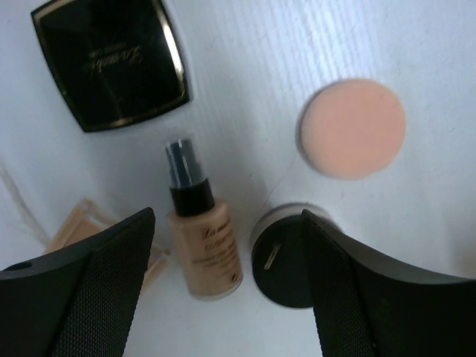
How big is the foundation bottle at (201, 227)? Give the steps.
Physical size ≈ 9.2 cm
Edges: (176, 141), (222, 296)
Apparent size = √((222 − 176)² + (296 − 141)²) = 162 px
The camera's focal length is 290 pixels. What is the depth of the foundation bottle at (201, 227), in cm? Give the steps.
Distance = focal length × physical size / apparent size = 290 × 9.2 / 162 = 16.5 cm
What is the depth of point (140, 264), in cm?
12.9
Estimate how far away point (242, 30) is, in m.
0.157
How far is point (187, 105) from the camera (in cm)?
16.9
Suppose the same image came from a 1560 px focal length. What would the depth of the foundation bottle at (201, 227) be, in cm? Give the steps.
Distance = focal length × physical size / apparent size = 1560 × 9.2 / 162 = 88.6 cm
